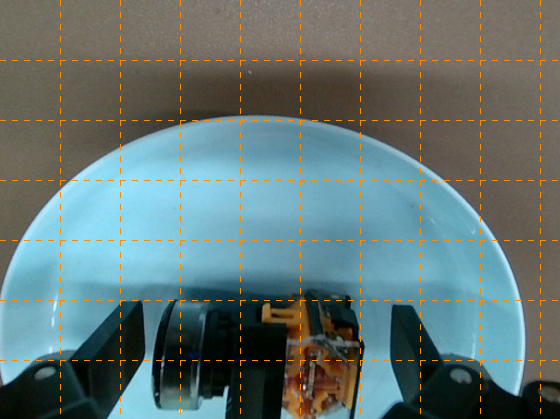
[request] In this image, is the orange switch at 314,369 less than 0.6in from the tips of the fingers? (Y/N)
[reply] N
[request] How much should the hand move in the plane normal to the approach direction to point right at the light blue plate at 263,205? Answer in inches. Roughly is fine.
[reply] Left 0in / up 2in
